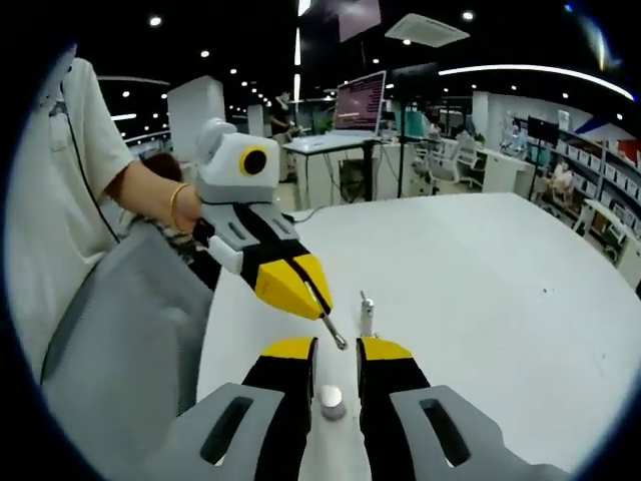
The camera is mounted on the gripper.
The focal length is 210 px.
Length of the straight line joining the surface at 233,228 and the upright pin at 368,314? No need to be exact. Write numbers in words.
fifteen centimetres

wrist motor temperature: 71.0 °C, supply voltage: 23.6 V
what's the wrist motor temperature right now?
71.0 °C

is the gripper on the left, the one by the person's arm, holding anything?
Yes, it has a thin metal rod in its yellow tips.

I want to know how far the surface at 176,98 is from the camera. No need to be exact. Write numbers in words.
two hundred fifty-six centimetres

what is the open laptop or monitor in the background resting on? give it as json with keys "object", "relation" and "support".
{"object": "screen", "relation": "on", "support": "white desk"}

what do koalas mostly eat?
Koalas mostly eat eucalyptus leaves.

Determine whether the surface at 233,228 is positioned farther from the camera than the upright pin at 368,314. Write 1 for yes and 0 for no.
0

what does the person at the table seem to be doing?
They seem to be using hand-held grippers to handle small metal parts on a white table.

